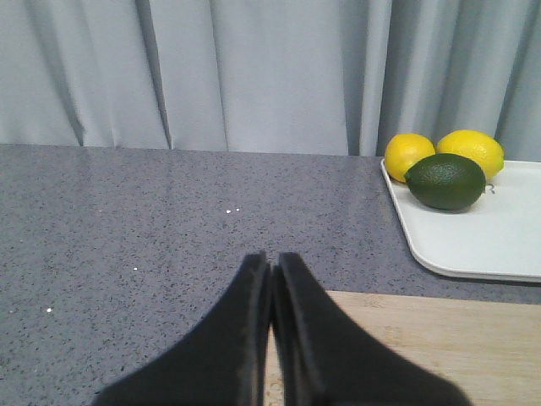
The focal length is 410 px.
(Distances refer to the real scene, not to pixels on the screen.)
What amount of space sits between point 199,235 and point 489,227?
31.8 centimetres

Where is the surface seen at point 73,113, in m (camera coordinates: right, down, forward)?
(-0.298, -0.106, 0.627)

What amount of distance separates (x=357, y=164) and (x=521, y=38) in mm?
283

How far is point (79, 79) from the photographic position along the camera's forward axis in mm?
591

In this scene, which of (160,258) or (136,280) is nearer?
(136,280)

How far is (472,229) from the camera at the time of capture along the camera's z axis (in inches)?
18.01

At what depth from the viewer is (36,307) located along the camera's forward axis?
344 millimetres

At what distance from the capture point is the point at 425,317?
1.053ft

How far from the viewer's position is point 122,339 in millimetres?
316

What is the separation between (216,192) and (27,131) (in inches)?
13.01

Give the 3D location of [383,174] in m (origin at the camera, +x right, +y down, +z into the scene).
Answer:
(0.157, -0.013, 0.582)

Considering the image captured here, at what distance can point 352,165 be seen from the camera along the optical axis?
23.98 inches

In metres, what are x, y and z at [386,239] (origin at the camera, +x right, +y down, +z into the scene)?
(0.123, 0.059, 0.442)

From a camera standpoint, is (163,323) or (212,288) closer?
(163,323)

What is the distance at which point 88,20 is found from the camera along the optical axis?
0.55 metres

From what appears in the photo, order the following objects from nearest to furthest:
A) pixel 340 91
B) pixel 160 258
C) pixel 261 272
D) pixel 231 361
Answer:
pixel 231 361
pixel 261 272
pixel 160 258
pixel 340 91

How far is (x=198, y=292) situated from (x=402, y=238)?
224mm

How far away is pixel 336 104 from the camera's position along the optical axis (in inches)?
23.79

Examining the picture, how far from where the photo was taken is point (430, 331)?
1.017 feet

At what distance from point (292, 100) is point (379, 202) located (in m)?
0.20

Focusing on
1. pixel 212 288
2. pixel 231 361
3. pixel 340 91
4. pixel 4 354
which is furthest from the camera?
pixel 340 91

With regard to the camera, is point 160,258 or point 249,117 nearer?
point 160,258

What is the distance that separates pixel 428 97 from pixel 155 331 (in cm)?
49.9
